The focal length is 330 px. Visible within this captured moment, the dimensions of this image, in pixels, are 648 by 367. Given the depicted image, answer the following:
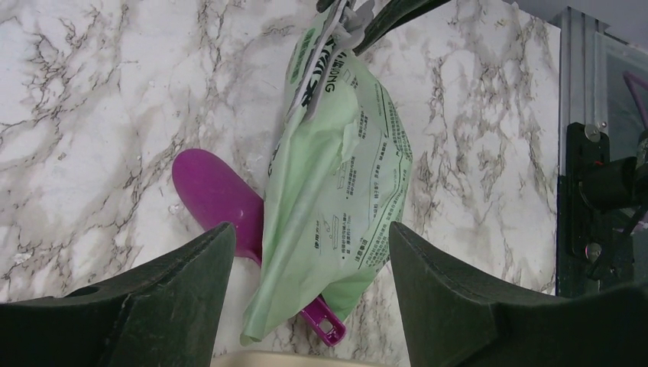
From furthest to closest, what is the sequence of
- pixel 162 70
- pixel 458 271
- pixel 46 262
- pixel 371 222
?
1. pixel 162 70
2. pixel 46 262
3. pixel 371 222
4. pixel 458 271

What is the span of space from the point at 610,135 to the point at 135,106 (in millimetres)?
658

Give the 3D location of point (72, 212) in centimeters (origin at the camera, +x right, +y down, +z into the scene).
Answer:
(-22.6, 2.3, 29.1)

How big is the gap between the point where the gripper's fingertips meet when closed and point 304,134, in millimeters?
78

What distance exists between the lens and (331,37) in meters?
0.215

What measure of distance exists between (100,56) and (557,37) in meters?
0.642

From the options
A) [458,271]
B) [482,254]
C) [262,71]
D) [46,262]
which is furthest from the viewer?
[482,254]

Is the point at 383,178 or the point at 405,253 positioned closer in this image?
the point at 405,253

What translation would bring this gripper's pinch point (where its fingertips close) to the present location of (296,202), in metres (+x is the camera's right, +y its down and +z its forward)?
(-0.011, -0.010, 0.051)

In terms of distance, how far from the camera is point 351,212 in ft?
0.806

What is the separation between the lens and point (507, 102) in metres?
0.467

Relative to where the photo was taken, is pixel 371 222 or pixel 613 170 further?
pixel 613 170

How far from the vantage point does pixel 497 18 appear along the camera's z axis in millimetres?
501

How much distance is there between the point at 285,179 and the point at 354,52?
0.342ft

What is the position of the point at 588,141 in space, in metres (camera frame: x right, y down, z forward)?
(0.385, -0.067, 0.483)

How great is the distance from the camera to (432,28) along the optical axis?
0.459 m

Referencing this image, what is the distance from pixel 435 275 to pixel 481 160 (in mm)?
388

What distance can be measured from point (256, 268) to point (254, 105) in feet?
0.569

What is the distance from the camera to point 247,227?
0.969 feet

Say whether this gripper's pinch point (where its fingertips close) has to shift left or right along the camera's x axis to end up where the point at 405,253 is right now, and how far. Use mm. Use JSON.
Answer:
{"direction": "right", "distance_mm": 35}

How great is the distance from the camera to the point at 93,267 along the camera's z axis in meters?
0.286

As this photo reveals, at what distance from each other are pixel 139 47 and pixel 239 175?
17.0 cm

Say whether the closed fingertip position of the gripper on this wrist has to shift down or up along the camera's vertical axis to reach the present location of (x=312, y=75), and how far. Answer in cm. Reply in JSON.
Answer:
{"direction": "up", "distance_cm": 8.7}

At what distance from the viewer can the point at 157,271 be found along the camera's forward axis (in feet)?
0.292

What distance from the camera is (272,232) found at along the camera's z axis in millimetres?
189

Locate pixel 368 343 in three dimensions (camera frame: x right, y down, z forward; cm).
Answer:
(4.2, 15.9, 33.6)

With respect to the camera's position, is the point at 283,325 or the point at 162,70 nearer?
the point at 283,325
